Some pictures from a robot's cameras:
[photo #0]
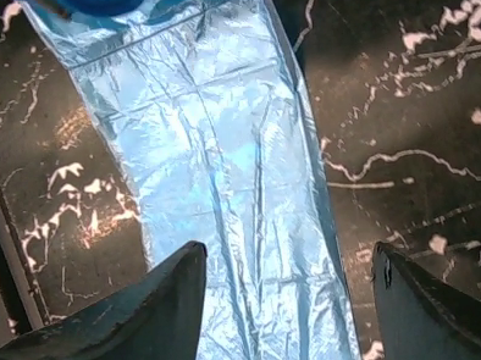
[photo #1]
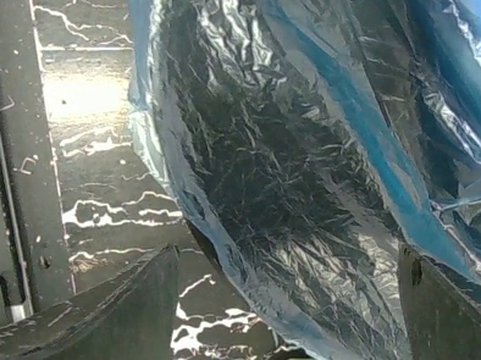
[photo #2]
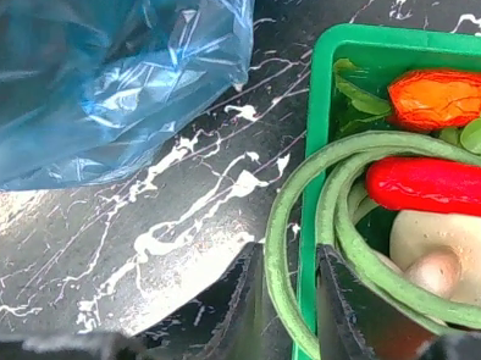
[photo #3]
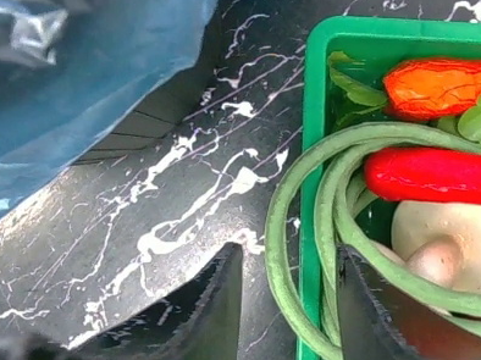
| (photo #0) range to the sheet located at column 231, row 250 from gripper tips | 3 in |
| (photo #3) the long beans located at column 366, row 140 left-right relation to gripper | Right |
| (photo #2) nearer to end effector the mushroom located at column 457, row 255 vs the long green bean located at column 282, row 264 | The long green bean |
